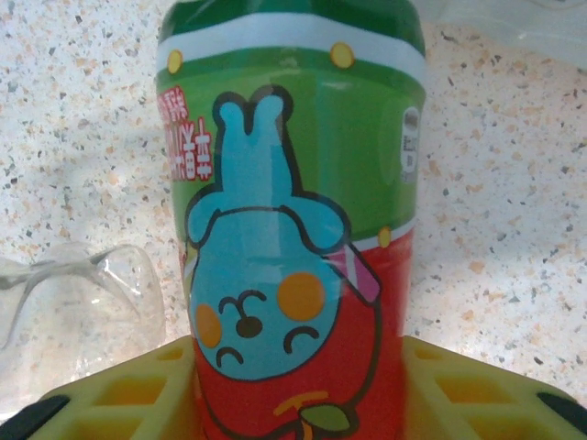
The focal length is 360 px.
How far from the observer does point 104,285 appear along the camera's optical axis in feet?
0.44

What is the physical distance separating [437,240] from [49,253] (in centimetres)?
14.2

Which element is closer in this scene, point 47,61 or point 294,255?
point 294,255

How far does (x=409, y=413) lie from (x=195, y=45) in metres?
0.08

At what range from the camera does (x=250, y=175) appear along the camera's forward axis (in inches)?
2.44

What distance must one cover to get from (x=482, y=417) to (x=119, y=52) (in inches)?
5.66

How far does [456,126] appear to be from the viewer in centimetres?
11.5

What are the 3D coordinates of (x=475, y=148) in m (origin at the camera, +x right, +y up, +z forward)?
(0.058, 0.024, 0.115)

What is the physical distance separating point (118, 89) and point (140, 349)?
0.315 ft

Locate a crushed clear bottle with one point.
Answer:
[74, 293]

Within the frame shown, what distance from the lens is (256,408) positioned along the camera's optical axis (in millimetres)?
67

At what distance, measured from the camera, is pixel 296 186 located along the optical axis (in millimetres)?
61

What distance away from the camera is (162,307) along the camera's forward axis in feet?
0.44

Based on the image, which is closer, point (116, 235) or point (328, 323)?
point (328, 323)

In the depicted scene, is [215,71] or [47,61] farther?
[47,61]

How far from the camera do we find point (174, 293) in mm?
132

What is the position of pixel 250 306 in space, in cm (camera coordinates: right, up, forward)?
(-0.8, -1.5, 6.5)

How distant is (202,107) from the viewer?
63 mm
